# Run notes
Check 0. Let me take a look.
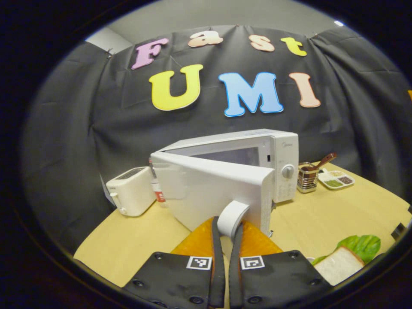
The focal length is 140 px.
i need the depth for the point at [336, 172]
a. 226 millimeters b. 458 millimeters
b.
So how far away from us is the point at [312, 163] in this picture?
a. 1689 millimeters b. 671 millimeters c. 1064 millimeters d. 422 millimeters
b.
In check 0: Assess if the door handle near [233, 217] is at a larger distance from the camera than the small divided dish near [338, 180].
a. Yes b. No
b.
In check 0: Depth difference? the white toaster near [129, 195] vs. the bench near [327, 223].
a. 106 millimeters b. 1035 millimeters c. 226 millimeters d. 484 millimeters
c.
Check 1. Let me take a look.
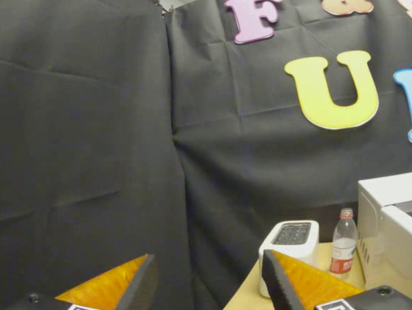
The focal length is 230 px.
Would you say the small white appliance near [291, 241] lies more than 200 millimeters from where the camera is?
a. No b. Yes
b.
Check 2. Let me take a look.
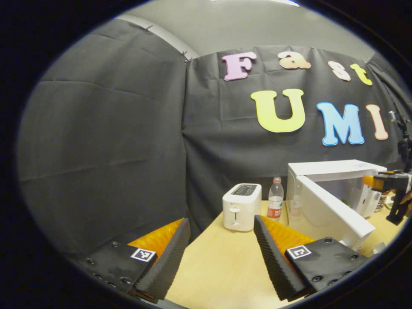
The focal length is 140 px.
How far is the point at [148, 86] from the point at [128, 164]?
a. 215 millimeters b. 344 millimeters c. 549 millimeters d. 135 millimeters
c.
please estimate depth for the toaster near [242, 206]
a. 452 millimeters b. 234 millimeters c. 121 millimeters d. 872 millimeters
a.
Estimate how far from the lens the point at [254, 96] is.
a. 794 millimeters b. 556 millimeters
a.
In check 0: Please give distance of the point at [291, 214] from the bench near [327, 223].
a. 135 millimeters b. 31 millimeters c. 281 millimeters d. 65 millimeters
a.
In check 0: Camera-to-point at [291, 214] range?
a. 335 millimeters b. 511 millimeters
a.
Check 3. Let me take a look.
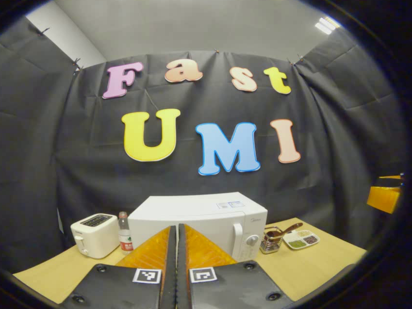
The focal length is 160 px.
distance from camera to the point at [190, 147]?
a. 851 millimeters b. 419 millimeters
a.
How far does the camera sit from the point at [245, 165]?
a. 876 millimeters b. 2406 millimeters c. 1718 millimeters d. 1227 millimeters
a.
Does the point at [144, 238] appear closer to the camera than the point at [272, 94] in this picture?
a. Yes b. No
a.
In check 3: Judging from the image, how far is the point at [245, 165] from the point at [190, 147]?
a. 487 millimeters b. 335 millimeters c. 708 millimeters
b.
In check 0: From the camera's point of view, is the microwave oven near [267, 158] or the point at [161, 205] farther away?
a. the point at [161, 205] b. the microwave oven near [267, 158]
a.
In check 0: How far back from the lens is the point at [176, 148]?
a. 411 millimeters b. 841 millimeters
a.
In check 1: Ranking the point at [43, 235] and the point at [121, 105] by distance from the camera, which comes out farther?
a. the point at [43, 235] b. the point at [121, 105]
b.
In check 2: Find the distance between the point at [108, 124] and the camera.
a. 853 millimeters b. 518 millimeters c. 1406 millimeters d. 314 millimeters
b.
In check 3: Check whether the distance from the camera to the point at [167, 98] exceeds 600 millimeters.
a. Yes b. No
a.
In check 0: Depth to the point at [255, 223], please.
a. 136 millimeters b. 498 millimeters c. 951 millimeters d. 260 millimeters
a.
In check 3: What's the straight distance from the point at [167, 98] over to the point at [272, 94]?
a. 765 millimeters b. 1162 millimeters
a.
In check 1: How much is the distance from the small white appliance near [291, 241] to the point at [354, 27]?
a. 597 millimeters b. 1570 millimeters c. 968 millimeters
c.
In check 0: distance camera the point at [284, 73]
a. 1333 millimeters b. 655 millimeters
b.
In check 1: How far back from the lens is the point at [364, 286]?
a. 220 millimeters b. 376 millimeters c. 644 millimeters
b.
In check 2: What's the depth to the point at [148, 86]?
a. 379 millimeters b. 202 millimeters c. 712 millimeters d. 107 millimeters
c.
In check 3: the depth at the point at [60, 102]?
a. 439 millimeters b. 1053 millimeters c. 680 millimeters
c.
